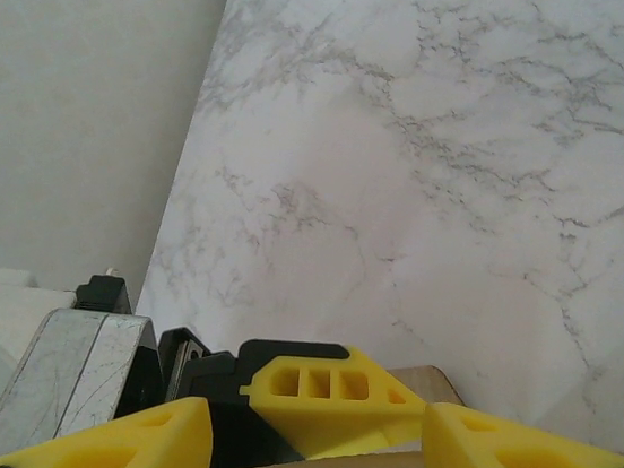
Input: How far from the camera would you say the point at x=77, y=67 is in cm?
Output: 60.8
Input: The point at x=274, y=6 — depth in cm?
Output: 49.9
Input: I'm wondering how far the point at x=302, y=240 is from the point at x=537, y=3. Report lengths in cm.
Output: 21.2
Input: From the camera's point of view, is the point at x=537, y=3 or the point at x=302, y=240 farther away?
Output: point at x=302, y=240
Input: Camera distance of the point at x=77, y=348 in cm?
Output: 10.5
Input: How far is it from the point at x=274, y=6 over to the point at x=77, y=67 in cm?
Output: 29.8
